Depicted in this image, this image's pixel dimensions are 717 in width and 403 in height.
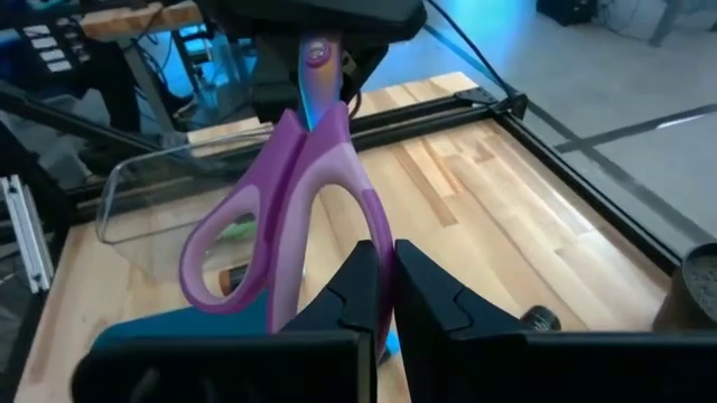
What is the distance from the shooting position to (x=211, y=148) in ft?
1.801

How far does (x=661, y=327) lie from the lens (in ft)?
1.172

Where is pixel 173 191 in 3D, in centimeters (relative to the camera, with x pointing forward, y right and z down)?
(54.8, -27.6, -1.0)

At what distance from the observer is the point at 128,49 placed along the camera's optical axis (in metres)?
1.343

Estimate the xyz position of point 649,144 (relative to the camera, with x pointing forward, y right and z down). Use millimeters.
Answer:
(1876, 1520, -277)

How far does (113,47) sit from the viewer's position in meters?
1.382

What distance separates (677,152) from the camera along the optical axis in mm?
1819

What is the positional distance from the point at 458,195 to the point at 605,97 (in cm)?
226.1

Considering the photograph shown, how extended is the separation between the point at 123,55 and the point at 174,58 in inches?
40.27

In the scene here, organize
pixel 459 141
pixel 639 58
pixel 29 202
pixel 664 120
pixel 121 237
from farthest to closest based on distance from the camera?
1. pixel 639 58
2. pixel 664 120
3. pixel 459 141
4. pixel 29 202
5. pixel 121 237

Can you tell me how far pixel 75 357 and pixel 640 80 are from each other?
3057mm

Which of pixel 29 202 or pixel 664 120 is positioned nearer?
pixel 29 202

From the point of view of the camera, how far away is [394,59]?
9.106ft

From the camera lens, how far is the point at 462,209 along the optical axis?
1.707 feet

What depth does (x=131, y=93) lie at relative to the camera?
1526 millimetres

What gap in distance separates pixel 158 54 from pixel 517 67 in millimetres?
2258

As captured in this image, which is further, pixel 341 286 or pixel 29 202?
pixel 29 202
